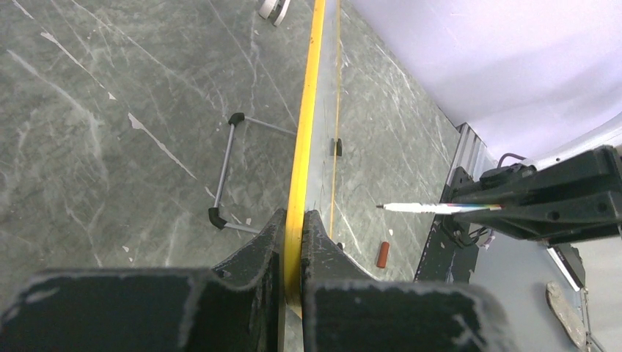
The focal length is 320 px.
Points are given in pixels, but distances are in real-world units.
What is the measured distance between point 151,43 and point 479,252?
669 mm

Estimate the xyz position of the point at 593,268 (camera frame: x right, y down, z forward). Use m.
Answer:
(0.812, 0.258, 0.898)

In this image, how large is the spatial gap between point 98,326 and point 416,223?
1.863ft

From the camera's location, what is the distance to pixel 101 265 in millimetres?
274

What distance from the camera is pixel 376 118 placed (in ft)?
1.997

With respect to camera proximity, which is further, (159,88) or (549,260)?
(549,260)

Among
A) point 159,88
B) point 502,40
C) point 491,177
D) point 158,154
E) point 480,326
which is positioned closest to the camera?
point 480,326

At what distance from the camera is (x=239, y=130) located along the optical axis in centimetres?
41.2

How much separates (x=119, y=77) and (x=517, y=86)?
0.797 meters

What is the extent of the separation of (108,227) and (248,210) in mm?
142

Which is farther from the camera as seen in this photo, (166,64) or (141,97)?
(166,64)

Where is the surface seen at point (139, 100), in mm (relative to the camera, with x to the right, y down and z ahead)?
(-190, -87, 351)

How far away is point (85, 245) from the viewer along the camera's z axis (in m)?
0.274

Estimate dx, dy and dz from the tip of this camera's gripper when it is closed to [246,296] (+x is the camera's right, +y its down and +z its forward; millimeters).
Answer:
(-2, -3, -110)

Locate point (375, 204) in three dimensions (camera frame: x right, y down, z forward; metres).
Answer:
(0.105, 0.043, 0.510)

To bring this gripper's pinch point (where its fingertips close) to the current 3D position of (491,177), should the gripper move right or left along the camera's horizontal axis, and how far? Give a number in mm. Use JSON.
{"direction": "right", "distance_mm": 190}

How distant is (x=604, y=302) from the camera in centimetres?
87.0

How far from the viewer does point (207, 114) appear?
39.4 cm

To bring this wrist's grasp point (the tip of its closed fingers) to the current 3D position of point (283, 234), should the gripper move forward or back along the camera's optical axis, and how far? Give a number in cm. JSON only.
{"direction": "back", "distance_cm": 4.0}

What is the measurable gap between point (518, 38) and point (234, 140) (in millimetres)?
657

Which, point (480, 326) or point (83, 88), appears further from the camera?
point (83, 88)

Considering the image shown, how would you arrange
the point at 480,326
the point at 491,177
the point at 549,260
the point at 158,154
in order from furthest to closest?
the point at 549,260
the point at 158,154
the point at 491,177
the point at 480,326

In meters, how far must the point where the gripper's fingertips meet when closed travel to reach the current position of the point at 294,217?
0.033

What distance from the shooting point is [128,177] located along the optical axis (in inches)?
12.37

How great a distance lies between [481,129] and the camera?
0.830 meters

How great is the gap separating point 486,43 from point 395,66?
205 mm

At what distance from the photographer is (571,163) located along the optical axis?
0.877 feet
